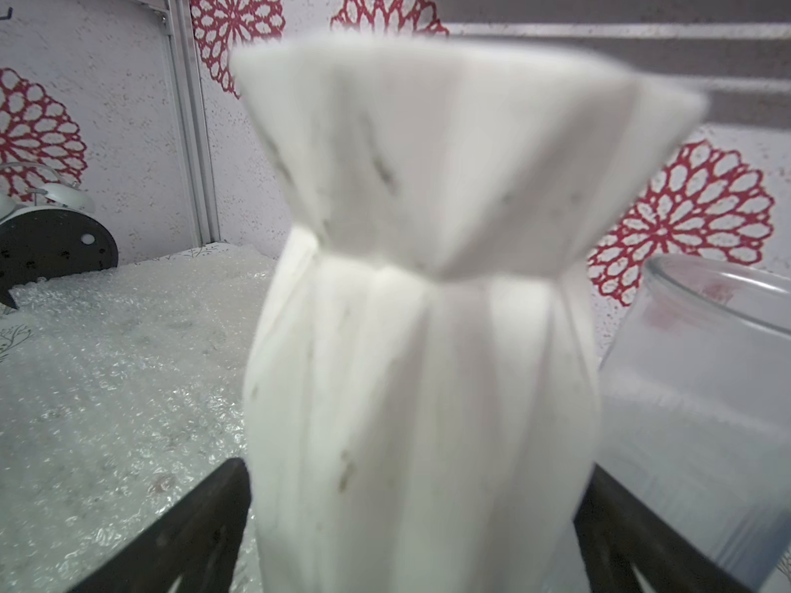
(1) To center the gripper on the bubble wrap near 103,421, go left or right?
Solution: left
(2) From the tips of the fingers, how far forward along the approach axis is the bubble wrap near 103,421 (inches)? No need to be exact.
Solution: 5 in
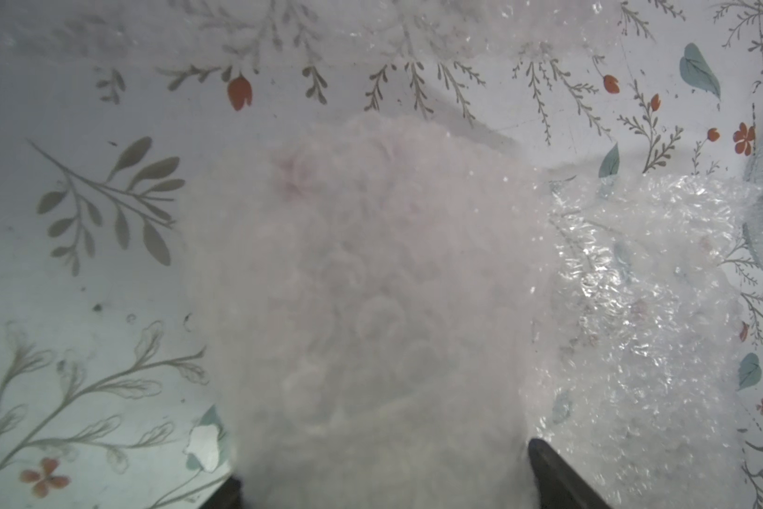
(3) To center the gripper on the bubble wrap near 255,33, go left or right?
Solution: left
(4) From the tips of the fingers, how far forward along the approach axis is the bubble wrap near 255,33 (inches)? No need to be exact.
Solution: 3 in
